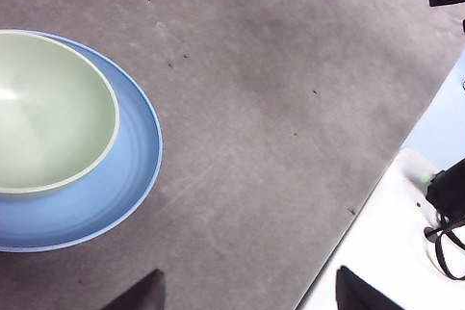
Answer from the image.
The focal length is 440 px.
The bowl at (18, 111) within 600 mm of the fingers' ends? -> Yes
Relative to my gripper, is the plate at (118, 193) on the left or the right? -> Left
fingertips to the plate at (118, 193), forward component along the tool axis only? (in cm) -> Approximately 19.4 cm
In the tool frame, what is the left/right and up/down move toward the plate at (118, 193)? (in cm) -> 9.9 cm to the left; 5.5 cm down
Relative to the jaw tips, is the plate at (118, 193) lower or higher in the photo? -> Higher
